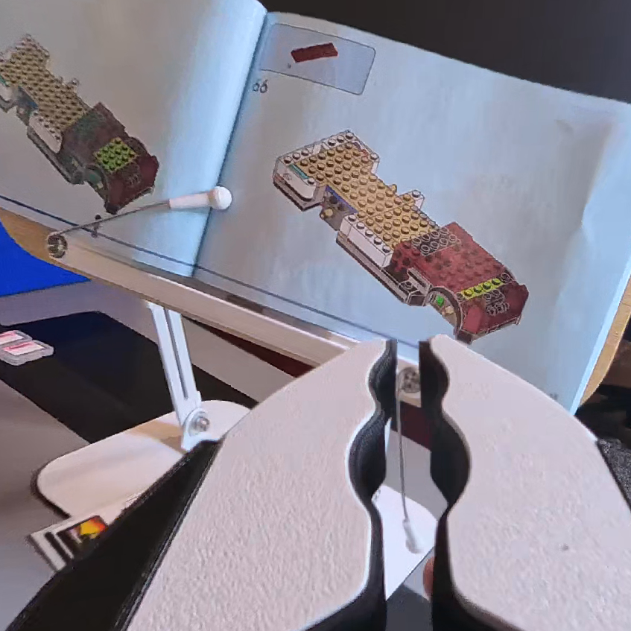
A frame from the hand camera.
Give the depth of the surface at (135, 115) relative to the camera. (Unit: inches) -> About 11.9 inches
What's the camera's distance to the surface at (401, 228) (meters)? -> About 0.265 meters
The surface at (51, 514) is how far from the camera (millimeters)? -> About 370 millimeters
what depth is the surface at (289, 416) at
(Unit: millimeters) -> About 102 millimeters
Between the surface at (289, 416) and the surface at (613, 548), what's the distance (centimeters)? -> About 5.5 centimeters
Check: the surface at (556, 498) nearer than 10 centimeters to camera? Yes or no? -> Yes
